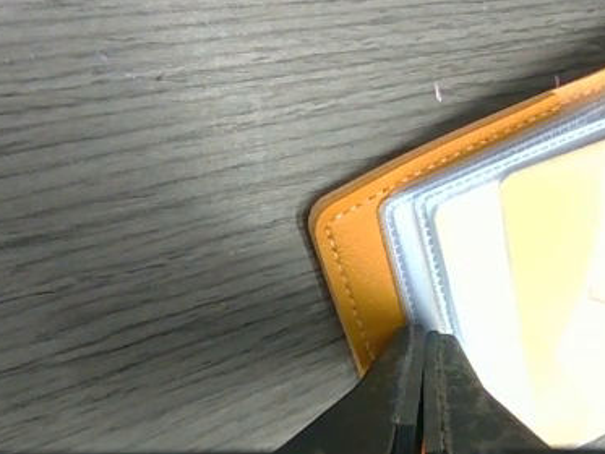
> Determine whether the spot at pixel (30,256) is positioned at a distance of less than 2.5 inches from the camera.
No
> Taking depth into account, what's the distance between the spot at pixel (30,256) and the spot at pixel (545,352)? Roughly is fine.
4 inches
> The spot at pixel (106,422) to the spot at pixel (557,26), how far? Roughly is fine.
5 inches
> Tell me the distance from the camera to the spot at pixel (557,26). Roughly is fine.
6 inches
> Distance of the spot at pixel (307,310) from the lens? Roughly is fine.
5 inches
